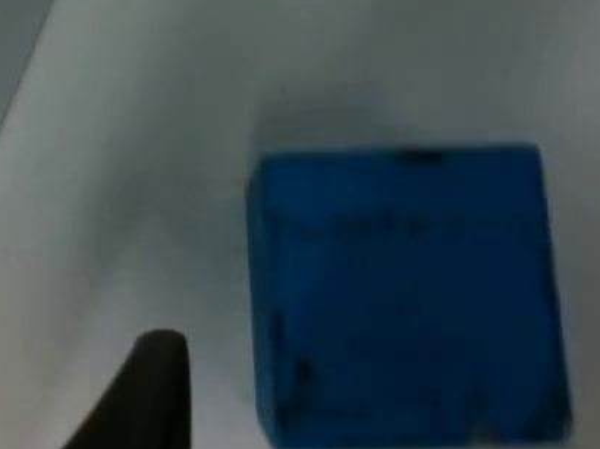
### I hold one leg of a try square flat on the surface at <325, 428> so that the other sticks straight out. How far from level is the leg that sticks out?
87 deg.

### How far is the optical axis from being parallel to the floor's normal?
10 deg.

